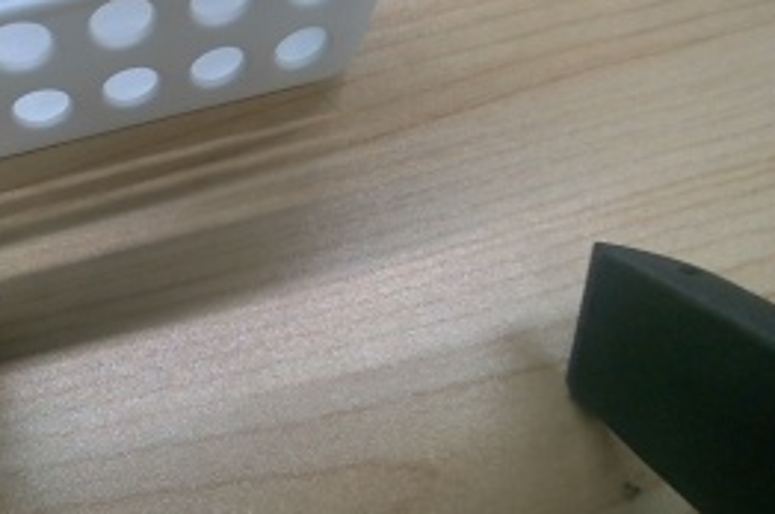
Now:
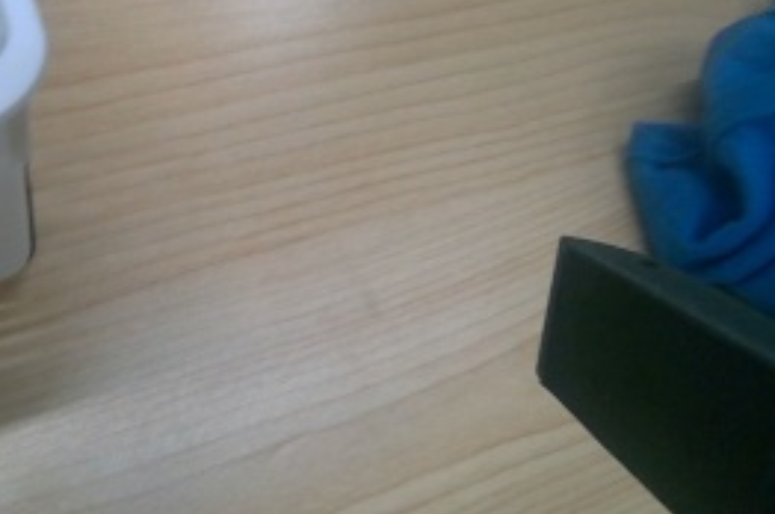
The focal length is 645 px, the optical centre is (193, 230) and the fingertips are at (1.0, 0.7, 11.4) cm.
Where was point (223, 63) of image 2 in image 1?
out of view
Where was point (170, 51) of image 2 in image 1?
out of view
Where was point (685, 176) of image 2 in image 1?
out of view
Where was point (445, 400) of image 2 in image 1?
out of view
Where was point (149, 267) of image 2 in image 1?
[503, 72]
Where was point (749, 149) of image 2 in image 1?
out of view
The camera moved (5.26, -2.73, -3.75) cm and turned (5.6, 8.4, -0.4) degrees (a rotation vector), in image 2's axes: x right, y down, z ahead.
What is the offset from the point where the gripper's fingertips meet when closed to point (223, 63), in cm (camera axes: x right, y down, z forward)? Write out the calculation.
In image 1: out of view, so can't triangulate
Depth by eye: about 21.3 cm
Right of the camera = (x - centre x) * depth / focal length = (223 - 193) * 21.3 / 645 = 1.0 cm
Down from the camera = (y - centre y) * depth / focal length = (63 - 230) * 21.3 / 645 = -5.5 cm
Offset = (right, down, depth) - fingertips = (1.0, -5.5, 21.3) - (1.0, 0.7, 11.4) = (0.0, -6.2, 9.9) cm
Is that point where the fingertips would close? no
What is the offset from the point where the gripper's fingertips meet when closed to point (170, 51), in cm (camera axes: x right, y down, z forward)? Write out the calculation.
In image 1: out of view, so can't triangulate
Depth by eye: about 21.3 cm
Right of the camera = (x - centre x) * depth / focal length = (170 - 193) * 21.3 / 645 = -0.8 cm
Down from the camera = (y - centre y) * depth / focal length = (51 - 230) * 21.3 / 645 = -5.9 cm
Offset = (right, down, depth) - fingertips = (-0.8, -5.9, 21.3) - (1.0, 0.7, 11.4) = (-1.8, -6.6, 9.9) cm
Is that point where the fingertips would close? no
